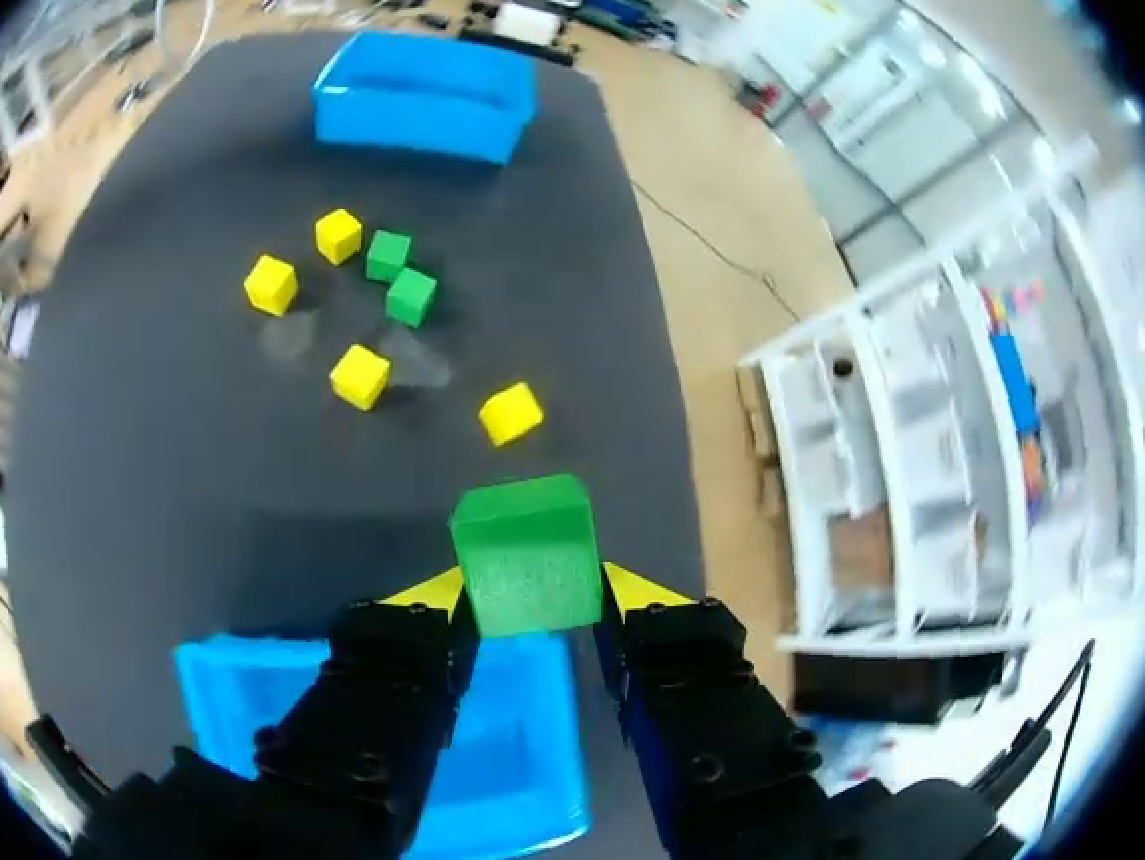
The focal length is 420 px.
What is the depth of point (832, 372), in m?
1.142
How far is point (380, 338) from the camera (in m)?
0.302
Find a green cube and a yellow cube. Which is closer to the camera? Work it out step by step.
Green cube: pixel (524, 535), depth ≈ 10.9 cm
Yellow cube: pixel (362, 376), depth ≈ 26.0 cm
Depths: 10.9 < 26.0
Answer: green cube
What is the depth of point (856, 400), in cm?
113.2
